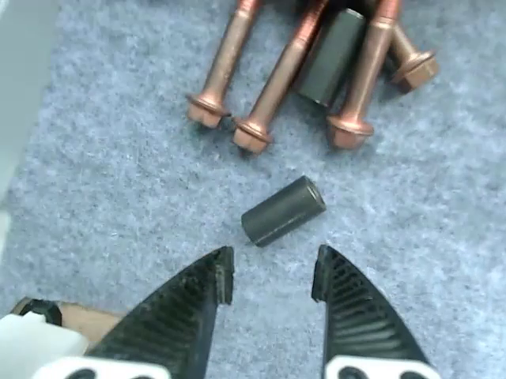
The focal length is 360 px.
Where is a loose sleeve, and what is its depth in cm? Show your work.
Pixel: (284, 210)
Endpoints: (247, 234), (318, 190)
Apparent span = sqrt((318 - 247)^2 + (234 - 190)^2) = 84 px
Actual span ≈ 3.6 cm
Distance from the camera = focal length * actual span / apparent span = 360 * 3.6 / 84 = 15.4 cm
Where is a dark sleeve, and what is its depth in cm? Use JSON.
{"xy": [331, 58], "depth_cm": 13.2}
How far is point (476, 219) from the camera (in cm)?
15.1
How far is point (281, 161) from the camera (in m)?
0.158
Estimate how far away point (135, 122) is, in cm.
16.5
